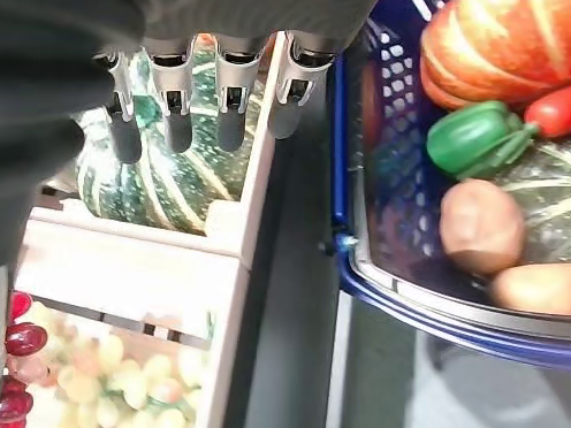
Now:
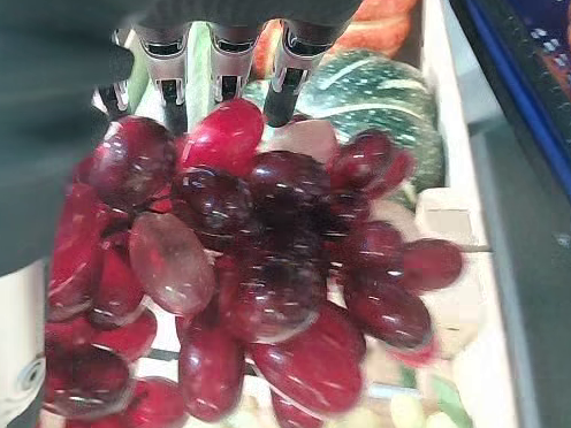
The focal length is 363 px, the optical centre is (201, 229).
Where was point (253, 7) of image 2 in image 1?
on the gripper
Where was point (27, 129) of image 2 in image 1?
on the gripper
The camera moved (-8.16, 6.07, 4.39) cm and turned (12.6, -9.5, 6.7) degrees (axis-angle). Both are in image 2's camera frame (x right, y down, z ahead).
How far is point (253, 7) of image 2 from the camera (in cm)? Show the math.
Match in image 1: it moves with the camera, so can't triangulate
Estimated depth ~ 8.7 cm
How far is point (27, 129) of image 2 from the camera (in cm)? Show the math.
Match in image 1: it moves with the camera, so can't triangulate
Estimated depth ~ 5.7 cm
